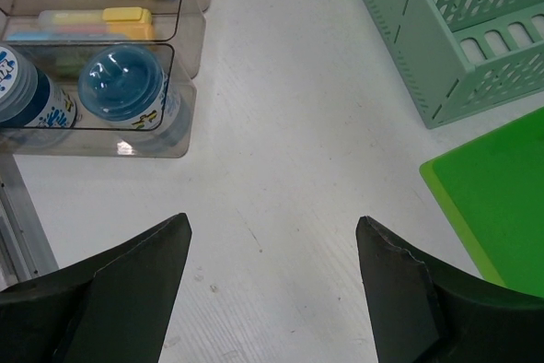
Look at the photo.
* **gripper tip distance to the green folder seen at (517, 198):** 9.5 inches
